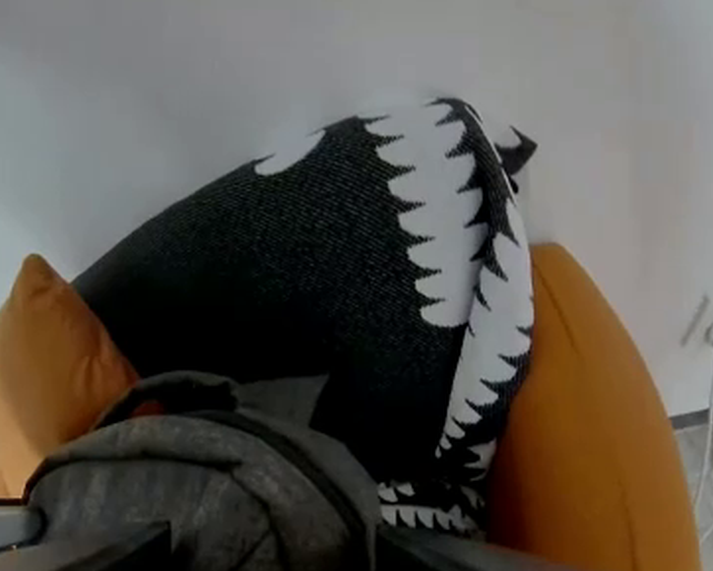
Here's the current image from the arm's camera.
Q: In this picture, how far from the camera is pixel 426,298?
A: 17.4 cm
Q: In this picture, how far from the camera is pixel 442,158?
A: 15.4 cm
Q: In this picture, how far from the camera is pixel 400,290?
A: 17.5 cm
Q: In this picture, how far from the camera is pixel 162,158?
A: 19.2 cm
Q: In this picture, how far from the camera is pixel 402,162?
A: 15.7 cm
Q: In this picture, how far from the camera is pixel 152,111?
A: 17.2 cm
Q: the camera and pixel 325,227 more than 40 cm apart?
A: no
Q: How far apart are pixel 152,111 and pixel 325,227 in real space, point to point?
A: 14.9 cm
